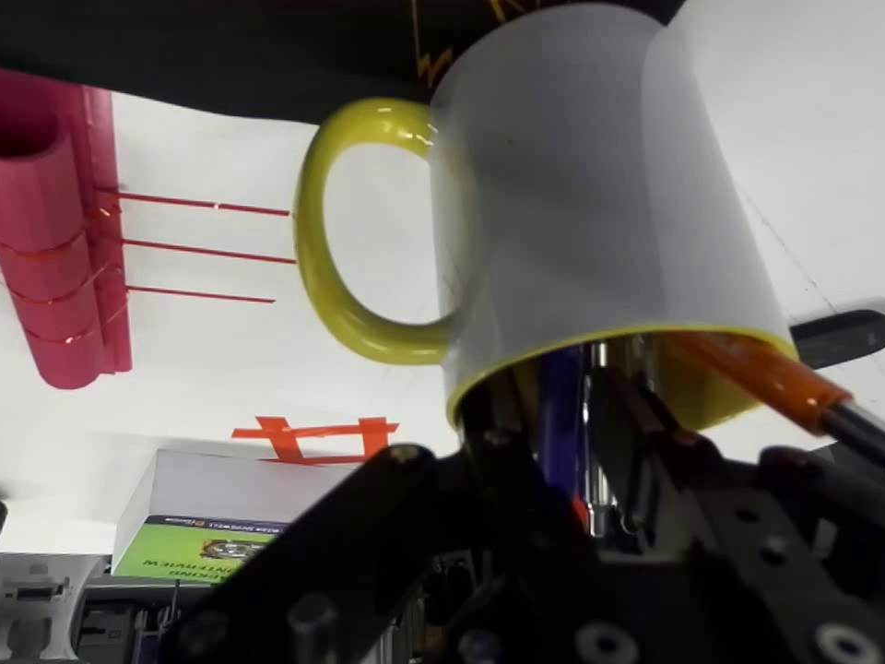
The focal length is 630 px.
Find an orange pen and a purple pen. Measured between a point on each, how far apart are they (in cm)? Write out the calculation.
Orange pen: at (770, 378), depth ≈ 12.1 cm
Purple pen: at (560, 405), depth ≈ 15.4 cm
Difference in the image plane ≈ 3.5 cm
Depth difference = 15.4 − 12.1 = 3.3 cm
Straight-line distance = √(difference in the image plane² + depth difference²) = √(3.5² + 3.3²) = 4.8 cm
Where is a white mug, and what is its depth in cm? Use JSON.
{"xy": [567, 184], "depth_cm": 13.9}
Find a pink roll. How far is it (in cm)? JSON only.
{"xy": [39, 231], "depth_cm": 19.5}
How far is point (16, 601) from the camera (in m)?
1.703
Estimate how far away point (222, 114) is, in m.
0.188
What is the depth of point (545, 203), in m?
0.139
